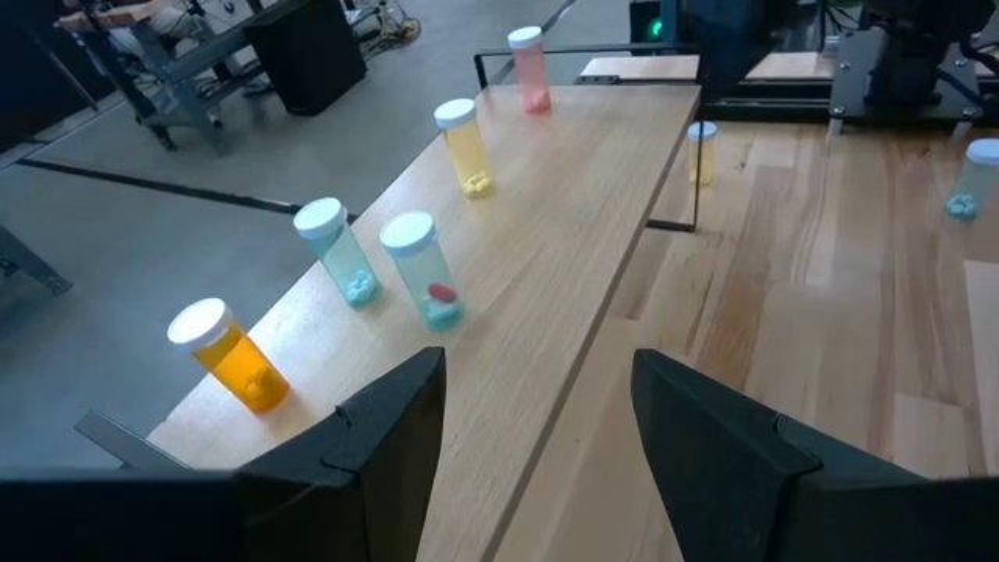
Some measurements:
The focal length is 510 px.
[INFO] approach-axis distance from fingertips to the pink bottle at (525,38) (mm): 329
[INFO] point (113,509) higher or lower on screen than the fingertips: lower
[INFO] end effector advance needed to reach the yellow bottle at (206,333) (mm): 101
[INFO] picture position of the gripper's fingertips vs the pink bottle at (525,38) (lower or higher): lower
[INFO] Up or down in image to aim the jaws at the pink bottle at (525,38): up
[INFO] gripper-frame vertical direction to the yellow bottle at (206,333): down
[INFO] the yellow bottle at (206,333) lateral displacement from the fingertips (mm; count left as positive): +139
